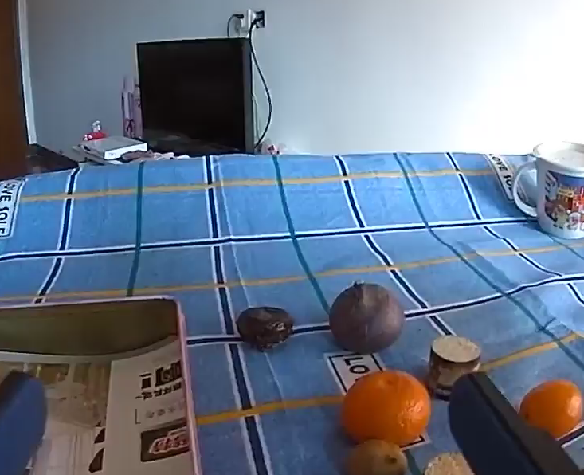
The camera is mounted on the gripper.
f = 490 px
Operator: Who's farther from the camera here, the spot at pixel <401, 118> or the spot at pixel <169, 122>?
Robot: spot at pixel <169, 122>
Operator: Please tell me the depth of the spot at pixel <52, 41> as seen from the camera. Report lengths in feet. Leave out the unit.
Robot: 10.7
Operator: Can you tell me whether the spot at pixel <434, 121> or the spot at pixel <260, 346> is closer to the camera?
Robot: spot at pixel <260, 346>
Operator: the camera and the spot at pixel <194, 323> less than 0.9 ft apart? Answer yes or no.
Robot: No.
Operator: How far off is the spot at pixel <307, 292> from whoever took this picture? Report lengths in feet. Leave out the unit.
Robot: 1.3
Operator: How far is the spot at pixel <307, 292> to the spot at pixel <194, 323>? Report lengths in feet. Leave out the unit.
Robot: 0.3
